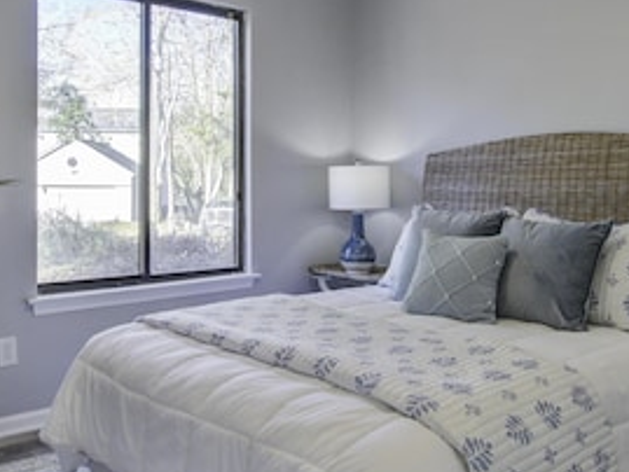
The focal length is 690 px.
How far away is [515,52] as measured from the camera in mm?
3730

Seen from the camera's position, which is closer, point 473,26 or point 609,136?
point 609,136

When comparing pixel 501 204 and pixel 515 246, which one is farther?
pixel 501 204

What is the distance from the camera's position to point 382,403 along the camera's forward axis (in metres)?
1.75

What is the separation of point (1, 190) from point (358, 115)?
7.72 ft

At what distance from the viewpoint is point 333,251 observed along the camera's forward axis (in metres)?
4.67

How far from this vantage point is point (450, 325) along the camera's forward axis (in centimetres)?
256

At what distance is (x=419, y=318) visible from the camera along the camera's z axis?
269 centimetres

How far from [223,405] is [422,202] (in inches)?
100

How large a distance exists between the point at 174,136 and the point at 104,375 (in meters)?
1.86

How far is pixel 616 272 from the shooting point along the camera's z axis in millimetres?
2703

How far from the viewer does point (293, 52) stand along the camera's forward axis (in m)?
4.33

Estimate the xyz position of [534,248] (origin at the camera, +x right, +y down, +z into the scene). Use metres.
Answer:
(0.87, 0.04, 2.71)

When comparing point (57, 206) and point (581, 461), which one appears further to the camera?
point (57, 206)

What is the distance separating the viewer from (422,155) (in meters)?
4.27

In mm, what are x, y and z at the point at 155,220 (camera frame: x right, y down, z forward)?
(-892, -96, 3873)

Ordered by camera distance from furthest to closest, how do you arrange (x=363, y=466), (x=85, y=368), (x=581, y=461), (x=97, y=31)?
(x=97, y=31) > (x=85, y=368) > (x=581, y=461) > (x=363, y=466)

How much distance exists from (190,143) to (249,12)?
0.89 meters

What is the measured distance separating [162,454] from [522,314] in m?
1.42

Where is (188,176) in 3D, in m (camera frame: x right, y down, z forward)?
(-0.74, -0.36, 4.00)

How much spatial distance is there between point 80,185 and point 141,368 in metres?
1.66

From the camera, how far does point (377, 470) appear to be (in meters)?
1.50

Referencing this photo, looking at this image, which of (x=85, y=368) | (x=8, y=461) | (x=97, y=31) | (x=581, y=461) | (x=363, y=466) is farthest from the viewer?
(x=97, y=31)
